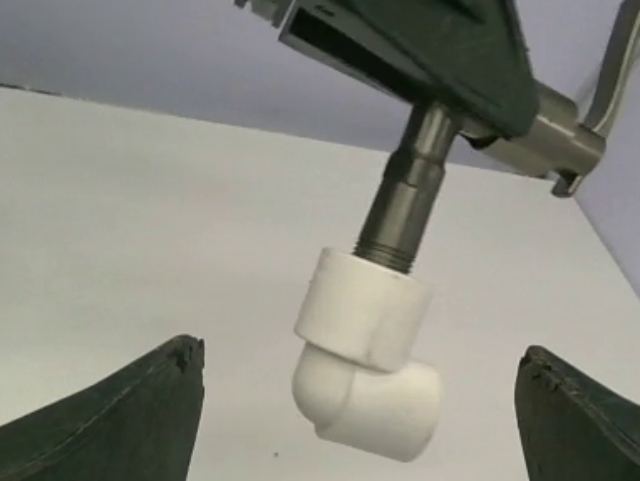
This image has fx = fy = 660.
farther item, point [515, 314] vs point [456, 453] = point [515, 314]
point [170, 186] to point [456, 453] straight line (cm) = 33.7
point [170, 186] depth estimate (cm) = 59.9
